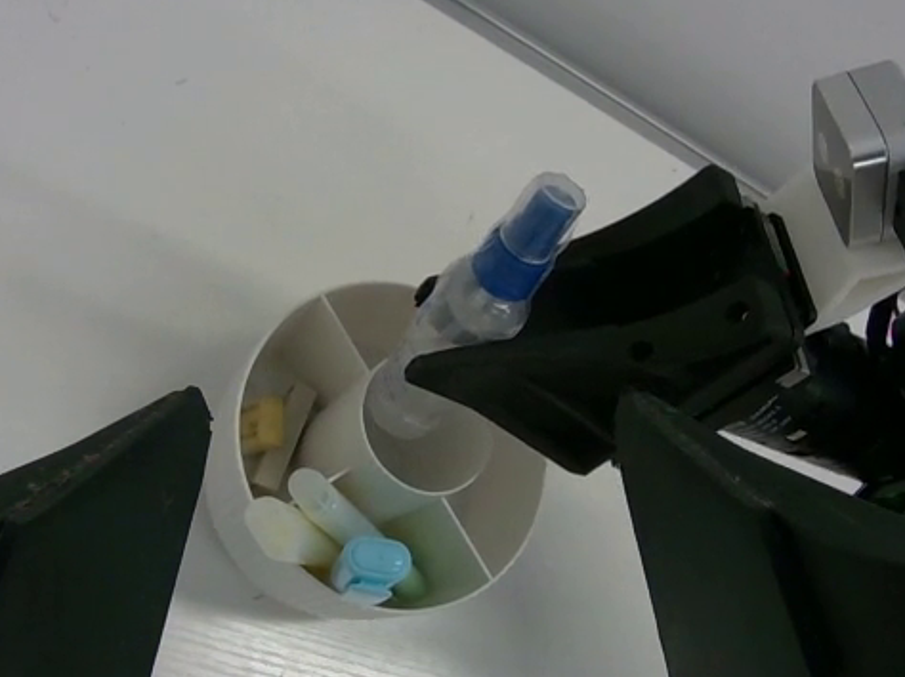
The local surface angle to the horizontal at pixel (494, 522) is 59 deg.
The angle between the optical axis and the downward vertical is 37 deg.
